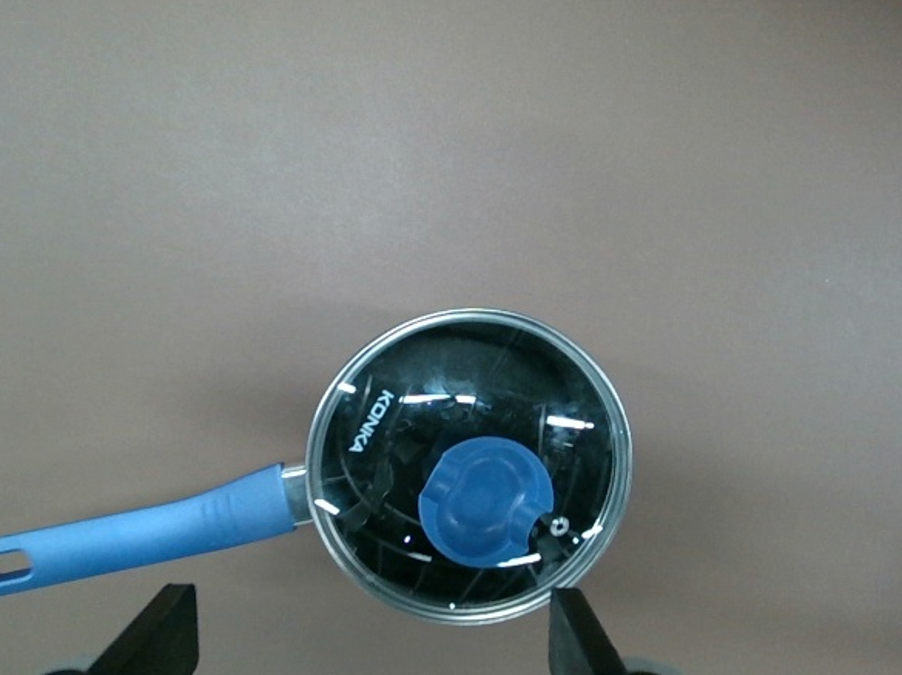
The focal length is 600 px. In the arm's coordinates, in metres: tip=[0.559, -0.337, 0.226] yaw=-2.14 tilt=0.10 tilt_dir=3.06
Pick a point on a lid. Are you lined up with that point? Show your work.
Lid: pixel (378, 443)
Spot straight below the gripper: (380, 450)
Error right in the image ≈ -0.001 m
Error up in the image ≈ 0.003 m
Image right, in the arm's axes = (cos(yaw), sin(yaw)) = (cos(-2.14), sin(-2.14)) = (-0.539, -0.842)
Image up, in the arm's axes = (-sin(yaw), cos(yaw)) = (0.842, -0.539)
Move = error right × image right + error up × image up = -0.001 × (-0.539, -0.842) + 0.003 × (0.842, -0.539) = (0.003, -0.001) m
Goal = tip + move = (0.559, -0.337) + (0.003, -0.001) = (0.562, -0.338) m
Length of the move = √(0.003² + (-0.001)²) = 0.003 m
Lined up (within 0.02 m)? 0.003 < 0.02, so yes
